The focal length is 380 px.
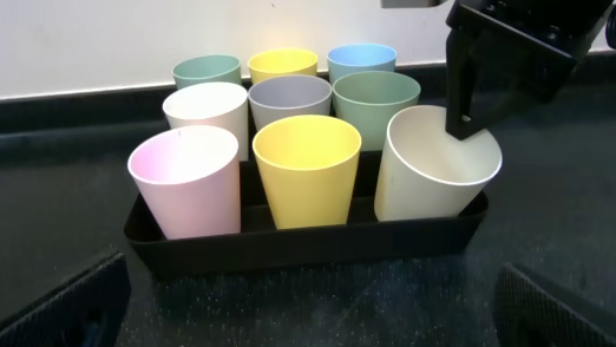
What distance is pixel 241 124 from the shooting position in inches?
13.42

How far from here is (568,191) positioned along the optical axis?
35.1 centimetres

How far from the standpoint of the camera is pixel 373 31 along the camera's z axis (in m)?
0.456

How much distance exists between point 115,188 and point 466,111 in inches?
13.10

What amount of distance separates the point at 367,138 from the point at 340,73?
3.51 inches

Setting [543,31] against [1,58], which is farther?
[1,58]

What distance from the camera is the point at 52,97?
1.497 feet

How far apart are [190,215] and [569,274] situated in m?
0.268

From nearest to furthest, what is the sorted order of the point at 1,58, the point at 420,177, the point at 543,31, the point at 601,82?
the point at 543,31, the point at 420,177, the point at 1,58, the point at 601,82

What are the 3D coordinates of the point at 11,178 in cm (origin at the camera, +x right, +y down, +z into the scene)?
(-32.6, 0.6, 40.1)

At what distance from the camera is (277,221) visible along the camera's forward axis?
0.965 ft

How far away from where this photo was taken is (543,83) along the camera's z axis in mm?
193

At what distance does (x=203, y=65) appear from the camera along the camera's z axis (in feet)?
1.420

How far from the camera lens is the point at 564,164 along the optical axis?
38.6 centimetres

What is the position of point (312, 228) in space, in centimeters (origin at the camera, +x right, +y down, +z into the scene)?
(0.2, 3.8, 26.6)

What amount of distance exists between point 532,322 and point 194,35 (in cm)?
44.9

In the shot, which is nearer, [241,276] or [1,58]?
[241,276]

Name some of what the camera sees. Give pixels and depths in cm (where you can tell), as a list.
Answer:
- tray [310,246]: 27.8 cm
- yellow cup [305,168]
- white cup [434,174]
